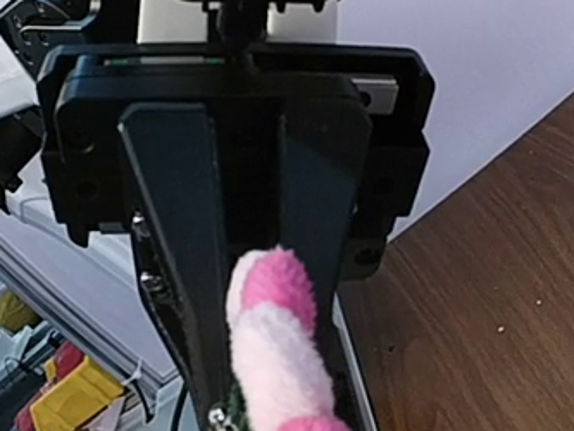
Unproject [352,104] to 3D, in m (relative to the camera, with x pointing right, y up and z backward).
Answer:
(0.015, 0.025, -0.130)

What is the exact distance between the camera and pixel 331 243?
0.382 feet

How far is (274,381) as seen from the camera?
7.1 cm

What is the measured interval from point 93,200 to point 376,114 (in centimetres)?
8.0

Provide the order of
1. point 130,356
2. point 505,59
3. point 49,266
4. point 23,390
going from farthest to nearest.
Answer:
point 23,390
point 130,356
point 49,266
point 505,59

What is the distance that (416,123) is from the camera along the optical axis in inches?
6.18

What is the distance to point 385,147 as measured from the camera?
15.8cm

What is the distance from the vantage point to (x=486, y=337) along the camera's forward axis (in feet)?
1.49

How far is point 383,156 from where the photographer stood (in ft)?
0.53

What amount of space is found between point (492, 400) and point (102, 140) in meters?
0.37

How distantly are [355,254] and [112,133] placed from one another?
80 mm

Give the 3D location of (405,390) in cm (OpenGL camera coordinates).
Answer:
(10.1, -14.9, -47.6)

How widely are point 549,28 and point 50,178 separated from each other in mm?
606

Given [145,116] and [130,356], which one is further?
[130,356]

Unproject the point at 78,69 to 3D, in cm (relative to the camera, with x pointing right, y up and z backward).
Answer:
(-5.1, 3.5, -13.4)

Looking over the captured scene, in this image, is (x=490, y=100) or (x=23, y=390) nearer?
(x=490, y=100)

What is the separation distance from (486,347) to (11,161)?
40.2cm

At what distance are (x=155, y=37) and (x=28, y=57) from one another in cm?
11.9

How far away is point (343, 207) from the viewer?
120mm

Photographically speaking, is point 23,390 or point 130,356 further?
point 23,390

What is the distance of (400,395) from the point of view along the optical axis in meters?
0.47

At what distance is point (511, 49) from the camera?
1.965ft

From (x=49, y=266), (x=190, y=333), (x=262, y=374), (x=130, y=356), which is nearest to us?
(x=262, y=374)
